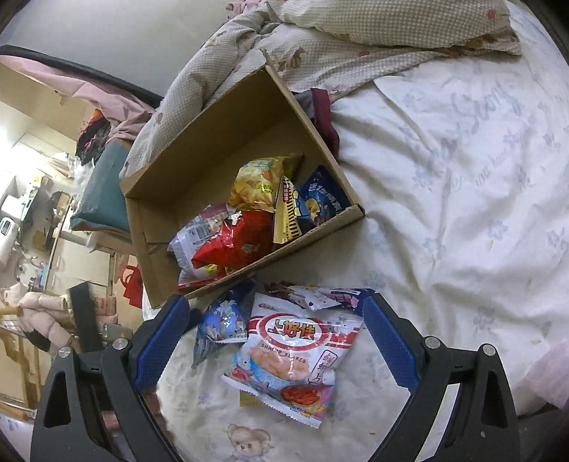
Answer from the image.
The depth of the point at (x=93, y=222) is 48.5 centimeters.
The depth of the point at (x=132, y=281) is 92.2 centimeters.
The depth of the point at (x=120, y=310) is 170.3 centimeters.
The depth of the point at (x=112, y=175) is 60.6 centimeters.
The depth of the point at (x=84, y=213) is 45.4 centimeters.
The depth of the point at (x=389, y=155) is 22.8 centimeters.
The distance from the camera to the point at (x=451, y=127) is 18.5 centimeters.
